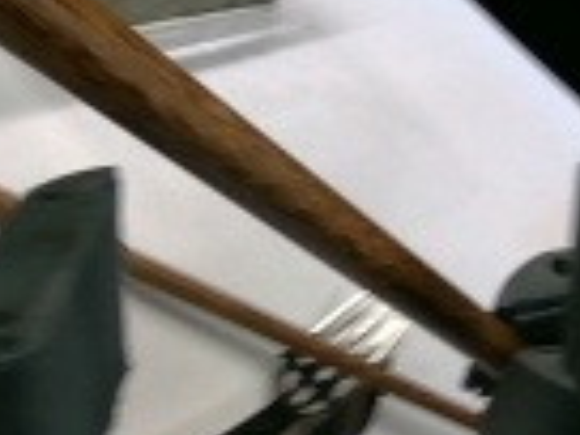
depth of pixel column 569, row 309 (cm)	10.9
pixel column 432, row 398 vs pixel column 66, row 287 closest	pixel column 66, row 287
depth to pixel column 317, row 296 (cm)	28.2
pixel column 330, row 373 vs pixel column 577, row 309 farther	pixel column 330, row 373
